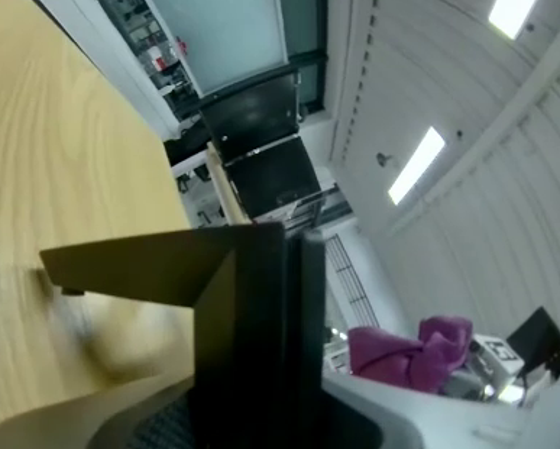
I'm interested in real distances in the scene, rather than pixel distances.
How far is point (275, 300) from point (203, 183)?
301.1 cm

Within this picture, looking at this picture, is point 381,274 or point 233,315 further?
point 381,274

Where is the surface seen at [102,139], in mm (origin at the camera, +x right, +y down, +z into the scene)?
(-162, -88, 164)

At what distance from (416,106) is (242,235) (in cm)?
275.6

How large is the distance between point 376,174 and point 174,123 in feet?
9.387

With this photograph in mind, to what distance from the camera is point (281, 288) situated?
0.240 ft

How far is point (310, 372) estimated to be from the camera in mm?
69

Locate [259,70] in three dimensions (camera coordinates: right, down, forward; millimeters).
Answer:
(-192, -1900, 2485)

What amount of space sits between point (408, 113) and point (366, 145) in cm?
104.8

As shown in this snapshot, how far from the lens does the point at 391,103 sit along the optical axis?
2392 mm

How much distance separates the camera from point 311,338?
0.072m

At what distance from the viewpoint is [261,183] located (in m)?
1.179

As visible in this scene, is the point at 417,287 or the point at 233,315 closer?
the point at 233,315

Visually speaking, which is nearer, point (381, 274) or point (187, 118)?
point (187, 118)

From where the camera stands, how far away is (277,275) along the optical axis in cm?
7.4

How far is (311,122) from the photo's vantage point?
3247 mm

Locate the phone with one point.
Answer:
[253, 381]

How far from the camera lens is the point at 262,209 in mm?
1187
